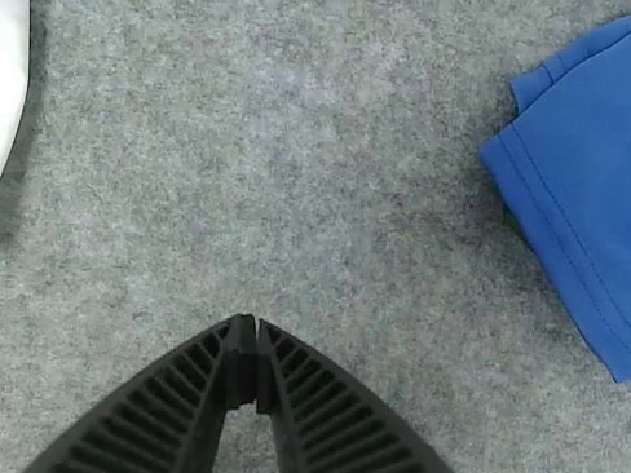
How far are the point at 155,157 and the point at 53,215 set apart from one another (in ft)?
0.164

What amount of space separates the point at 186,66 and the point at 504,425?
0.215 metres

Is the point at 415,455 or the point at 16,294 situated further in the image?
the point at 16,294

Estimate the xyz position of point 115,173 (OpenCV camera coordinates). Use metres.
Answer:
(-0.087, -0.027, 0.252)

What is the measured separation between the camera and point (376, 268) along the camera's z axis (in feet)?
0.866

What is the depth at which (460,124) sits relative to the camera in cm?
27.4

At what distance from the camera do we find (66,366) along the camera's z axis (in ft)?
0.802

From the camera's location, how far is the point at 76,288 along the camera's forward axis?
247 mm

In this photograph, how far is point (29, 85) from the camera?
0.250m

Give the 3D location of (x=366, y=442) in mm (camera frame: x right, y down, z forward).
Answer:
(8, 33, 92)

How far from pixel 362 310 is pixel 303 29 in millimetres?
131

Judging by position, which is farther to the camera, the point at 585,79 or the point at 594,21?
the point at 594,21

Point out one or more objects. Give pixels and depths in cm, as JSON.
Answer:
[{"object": "blue shirt", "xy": [610, 175], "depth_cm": 24.5}]

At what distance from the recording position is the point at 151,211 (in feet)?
0.829

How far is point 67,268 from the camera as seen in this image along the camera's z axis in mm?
247

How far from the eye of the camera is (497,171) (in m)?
0.258

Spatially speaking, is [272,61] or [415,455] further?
[272,61]

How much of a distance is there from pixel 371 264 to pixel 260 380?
145mm
